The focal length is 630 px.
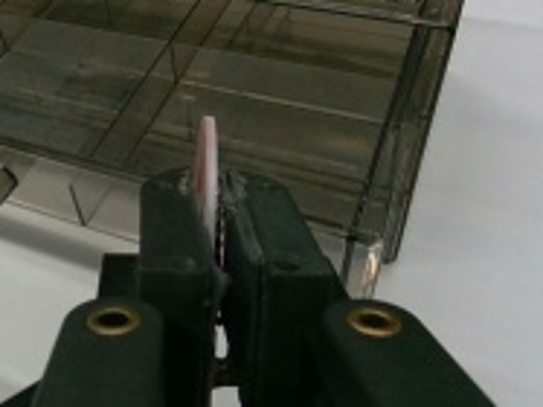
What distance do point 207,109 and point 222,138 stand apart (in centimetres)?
1.3

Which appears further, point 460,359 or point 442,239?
point 442,239

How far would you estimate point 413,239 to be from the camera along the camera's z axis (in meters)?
0.259

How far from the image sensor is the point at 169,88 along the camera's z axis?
222 mm

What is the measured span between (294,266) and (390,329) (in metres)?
0.013

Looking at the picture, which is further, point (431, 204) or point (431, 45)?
point (431, 204)

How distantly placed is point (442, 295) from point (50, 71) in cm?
16.8

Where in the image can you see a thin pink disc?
(207,164)

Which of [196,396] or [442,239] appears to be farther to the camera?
[442,239]

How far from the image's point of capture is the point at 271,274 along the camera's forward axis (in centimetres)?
7.5

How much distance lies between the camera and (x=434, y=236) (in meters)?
0.261

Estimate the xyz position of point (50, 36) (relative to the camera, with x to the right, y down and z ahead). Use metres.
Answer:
(-0.082, -0.062, 0.223)

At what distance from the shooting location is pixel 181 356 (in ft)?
0.246

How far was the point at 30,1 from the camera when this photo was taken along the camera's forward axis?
0.705 feet

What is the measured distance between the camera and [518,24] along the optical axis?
0.362m

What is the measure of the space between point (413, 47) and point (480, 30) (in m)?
0.195

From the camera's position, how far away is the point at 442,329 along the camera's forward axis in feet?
0.762

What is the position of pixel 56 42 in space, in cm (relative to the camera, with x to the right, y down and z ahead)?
(-7.9, -6.0, 22.3)
